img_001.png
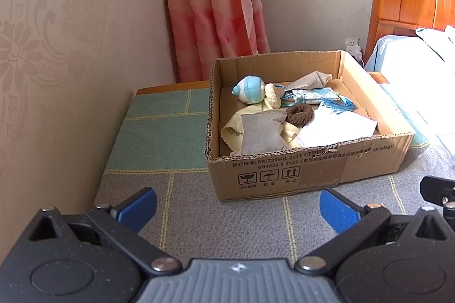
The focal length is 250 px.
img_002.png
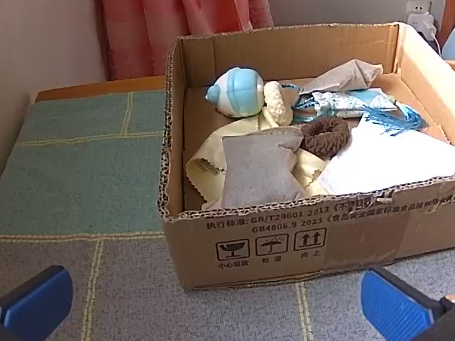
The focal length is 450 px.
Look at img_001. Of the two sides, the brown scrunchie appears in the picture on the right.
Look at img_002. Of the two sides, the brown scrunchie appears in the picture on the right.
